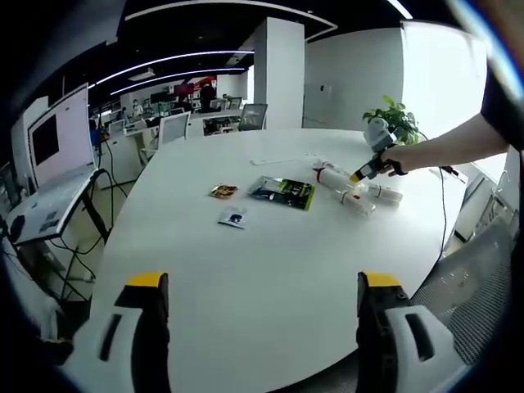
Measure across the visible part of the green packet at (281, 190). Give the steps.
Physical size ~ 16.0 cm
Endpoints: (254, 183), (312, 198)
Size in pixels = sqrt((312 - 254)**2 + (198 - 183)**2) = 60 px
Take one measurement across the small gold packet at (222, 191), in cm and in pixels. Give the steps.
Physical size ~ 6.7 cm
Endpoints: (210, 191), (235, 191)
Size in pixels = 235 - 210 = 25 px
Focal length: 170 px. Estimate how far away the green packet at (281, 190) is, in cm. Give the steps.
Distance from the camera = focal length * physical size / size in pixels = 170 * 16.0 / 60 = 45.3 cm
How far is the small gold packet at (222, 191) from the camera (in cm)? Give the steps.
Distance from the camera = focal length * physical size / size in pixels = 170 * 6.7 / 25 = 45.6 cm
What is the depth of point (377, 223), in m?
0.332
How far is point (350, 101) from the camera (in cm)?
244.4
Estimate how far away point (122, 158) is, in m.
1.831
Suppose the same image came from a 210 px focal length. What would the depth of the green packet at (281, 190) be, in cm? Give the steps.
Distance from the camera = focal length * physical size / size in pixels = 210 * 16.0 / 60 = 56.0 cm
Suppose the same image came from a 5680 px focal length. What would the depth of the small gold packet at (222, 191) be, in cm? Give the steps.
Distance from the camera = focal length * physical size / size in pixels = 5680 * 6.7 / 25 = 1522.2 cm
